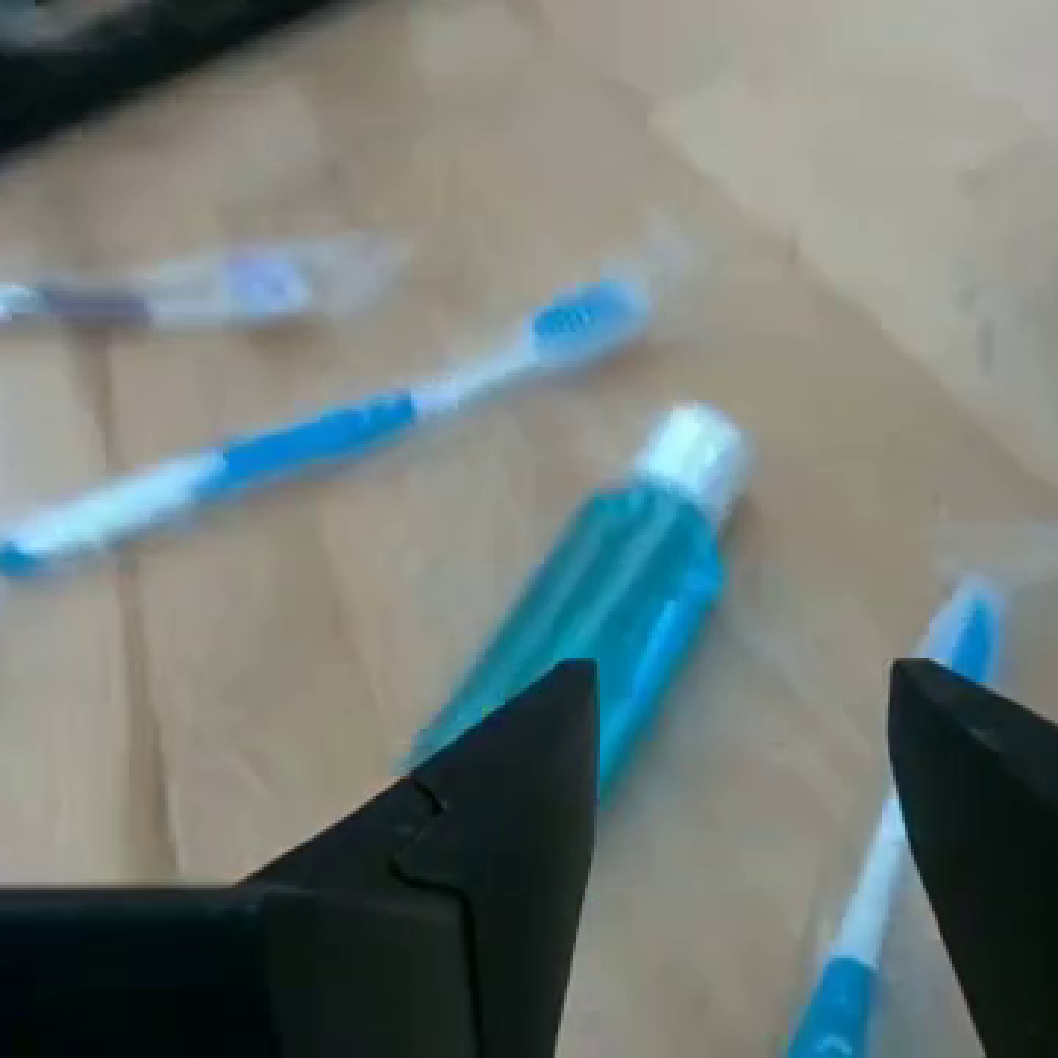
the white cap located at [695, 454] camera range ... 19 cm
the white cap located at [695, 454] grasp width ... 2 cm
